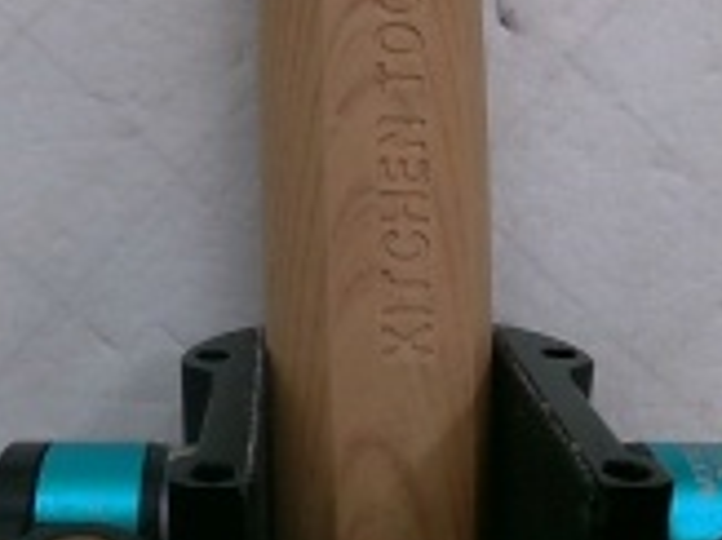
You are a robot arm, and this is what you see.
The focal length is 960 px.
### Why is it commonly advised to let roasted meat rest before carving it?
Resting helps the meat retain its juices when it is carved.

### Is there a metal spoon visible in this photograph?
No, there is no metal spoon visible in the photograph.

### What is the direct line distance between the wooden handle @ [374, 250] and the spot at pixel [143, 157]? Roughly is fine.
4 cm

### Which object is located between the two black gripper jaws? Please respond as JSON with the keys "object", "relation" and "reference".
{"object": "wooden handle", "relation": "between", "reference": "black gripper jaws"}

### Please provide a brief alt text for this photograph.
Engraved wooden handle between black gripper jaws

